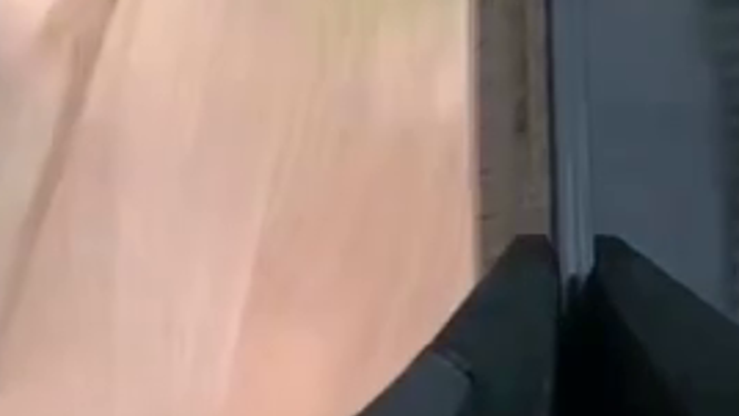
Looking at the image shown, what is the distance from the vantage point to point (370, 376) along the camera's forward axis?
203 millimetres

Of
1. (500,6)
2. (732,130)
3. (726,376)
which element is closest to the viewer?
(726,376)

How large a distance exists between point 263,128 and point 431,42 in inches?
1.94

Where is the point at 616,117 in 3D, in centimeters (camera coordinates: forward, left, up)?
(15.8, -4.5, 1.6)

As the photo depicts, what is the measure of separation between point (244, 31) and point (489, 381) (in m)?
0.17

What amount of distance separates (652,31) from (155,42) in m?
0.12

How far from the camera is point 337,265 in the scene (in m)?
0.21

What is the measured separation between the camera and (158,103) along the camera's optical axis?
21.1cm

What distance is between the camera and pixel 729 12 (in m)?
0.17

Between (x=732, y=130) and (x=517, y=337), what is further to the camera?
(x=732, y=130)

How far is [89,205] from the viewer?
202mm

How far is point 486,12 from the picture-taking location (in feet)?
0.44

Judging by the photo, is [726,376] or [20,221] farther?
[20,221]

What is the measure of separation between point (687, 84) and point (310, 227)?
0.299 ft

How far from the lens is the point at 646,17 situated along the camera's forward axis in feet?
0.54

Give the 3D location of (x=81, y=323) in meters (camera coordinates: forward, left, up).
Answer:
(0.195, 0.058, -0.023)

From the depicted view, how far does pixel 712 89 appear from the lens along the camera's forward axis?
0.16 meters

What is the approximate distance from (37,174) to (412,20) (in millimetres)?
96

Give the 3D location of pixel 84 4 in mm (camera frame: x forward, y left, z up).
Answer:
(214, 66, 48)

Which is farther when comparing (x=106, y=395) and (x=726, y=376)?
(x=106, y=395)

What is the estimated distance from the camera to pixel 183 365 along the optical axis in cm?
19.7

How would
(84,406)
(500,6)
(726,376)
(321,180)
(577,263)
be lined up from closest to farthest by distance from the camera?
(726,376) → (577,263) → (500,6) → (84,406) → (321,180)

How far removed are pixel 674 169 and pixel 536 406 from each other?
0.342 ft
